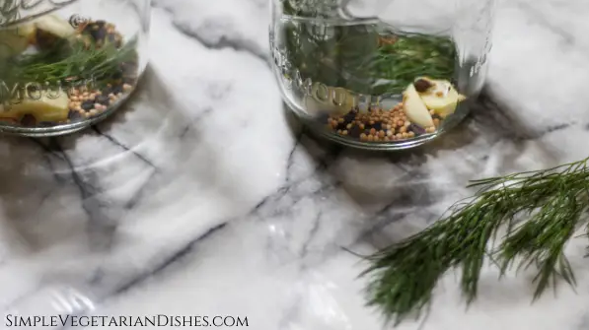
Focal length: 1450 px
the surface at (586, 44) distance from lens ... 59 cm.
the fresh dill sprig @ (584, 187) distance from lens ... 52 cm.
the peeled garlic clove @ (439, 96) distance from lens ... 53 cm.
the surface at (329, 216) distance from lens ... 51 cm.
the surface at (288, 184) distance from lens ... 52 cm.
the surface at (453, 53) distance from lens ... 53 cm.
